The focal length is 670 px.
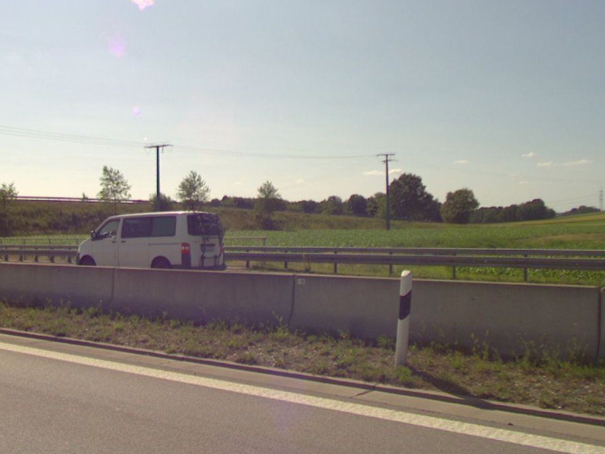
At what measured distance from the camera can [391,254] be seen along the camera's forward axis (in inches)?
882

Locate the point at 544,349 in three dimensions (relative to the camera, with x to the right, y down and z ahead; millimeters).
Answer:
(2390, 1203, 7400)

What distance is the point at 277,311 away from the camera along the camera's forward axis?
9159 mm

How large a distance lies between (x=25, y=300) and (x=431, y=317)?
7529 millimetres

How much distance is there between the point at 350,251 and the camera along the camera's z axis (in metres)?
23.3

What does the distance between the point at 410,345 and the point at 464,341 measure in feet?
1.82

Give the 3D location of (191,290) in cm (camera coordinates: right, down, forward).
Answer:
(-166, 92, 993)

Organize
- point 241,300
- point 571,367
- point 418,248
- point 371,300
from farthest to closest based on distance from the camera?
1. point 418,248
2. point 241,300
3. point 371,300
4. point 571,367

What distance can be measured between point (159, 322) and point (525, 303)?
4920 mm

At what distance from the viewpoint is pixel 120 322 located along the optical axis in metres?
9.87

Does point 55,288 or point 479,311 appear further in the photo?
point 55,288

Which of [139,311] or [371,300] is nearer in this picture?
[371,300]

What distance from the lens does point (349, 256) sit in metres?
22.9

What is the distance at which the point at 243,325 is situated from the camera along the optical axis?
29.9 feet

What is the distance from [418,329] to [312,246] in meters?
8.72

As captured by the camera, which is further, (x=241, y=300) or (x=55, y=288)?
(x=55, y=288)

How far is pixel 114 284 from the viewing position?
10.8 meters

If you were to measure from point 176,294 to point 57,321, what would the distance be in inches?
84.6

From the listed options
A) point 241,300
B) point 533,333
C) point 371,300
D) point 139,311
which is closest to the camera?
point 533,333

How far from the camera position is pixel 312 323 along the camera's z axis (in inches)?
345

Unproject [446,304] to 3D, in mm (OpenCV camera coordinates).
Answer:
(1609, 863, 8201)

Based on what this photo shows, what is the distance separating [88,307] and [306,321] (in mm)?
4166

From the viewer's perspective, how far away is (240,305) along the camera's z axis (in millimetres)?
9429
